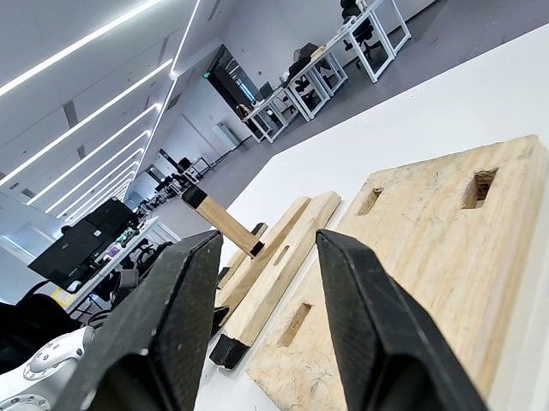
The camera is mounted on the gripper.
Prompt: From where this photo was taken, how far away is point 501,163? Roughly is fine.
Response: About 18 cm.

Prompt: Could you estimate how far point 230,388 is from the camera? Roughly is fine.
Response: Maybe 25 cm.

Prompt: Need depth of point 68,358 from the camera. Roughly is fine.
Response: 27 cm from the camera.

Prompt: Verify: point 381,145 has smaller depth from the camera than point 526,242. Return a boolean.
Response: false

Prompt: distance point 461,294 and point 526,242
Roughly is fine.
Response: 4 cm

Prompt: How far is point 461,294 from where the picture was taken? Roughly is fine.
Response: That's 14 cm.

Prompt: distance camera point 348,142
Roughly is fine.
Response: I'd estimate 48 cm.

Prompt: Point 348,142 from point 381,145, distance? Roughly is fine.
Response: approx 11 cm

